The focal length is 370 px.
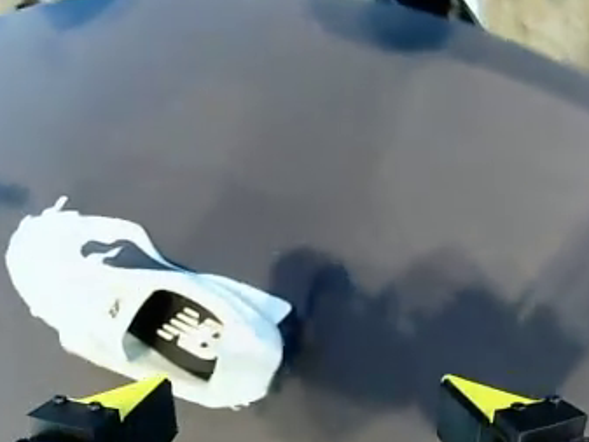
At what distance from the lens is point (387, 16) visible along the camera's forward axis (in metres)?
0.35

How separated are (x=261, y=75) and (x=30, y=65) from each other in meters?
0.37

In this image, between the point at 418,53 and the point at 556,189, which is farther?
the point at 418,53

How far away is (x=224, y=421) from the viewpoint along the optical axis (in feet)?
0.92

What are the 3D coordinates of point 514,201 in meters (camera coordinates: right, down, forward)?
(0.198, -0.020, 0.292)

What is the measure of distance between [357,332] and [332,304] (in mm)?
30

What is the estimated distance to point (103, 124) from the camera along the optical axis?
356mm

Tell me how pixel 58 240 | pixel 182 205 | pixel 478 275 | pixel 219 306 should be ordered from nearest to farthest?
pixel 219 306, pixel 58 240, pixel 478 275, pixel 182 205

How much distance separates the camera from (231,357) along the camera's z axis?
0.19 meters

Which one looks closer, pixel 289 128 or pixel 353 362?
pixel 353 362

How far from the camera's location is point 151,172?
1.102ft

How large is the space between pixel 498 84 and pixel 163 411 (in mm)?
385

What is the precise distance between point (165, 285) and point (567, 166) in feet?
1.22

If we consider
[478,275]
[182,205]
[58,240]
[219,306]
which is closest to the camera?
[219,306]

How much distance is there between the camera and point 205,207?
0.32m

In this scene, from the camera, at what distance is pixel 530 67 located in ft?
1.04

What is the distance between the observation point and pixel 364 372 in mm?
277

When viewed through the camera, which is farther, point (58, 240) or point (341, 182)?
point (341, 182)

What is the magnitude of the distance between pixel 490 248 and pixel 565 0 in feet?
6.11

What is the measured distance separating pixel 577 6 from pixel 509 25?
58.7 centimetres

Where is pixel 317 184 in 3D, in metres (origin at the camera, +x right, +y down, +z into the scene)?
(0.019, -0.031, 0.314)

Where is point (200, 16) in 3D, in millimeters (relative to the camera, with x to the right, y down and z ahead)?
(-110, -238, 373)

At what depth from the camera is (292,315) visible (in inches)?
11.55
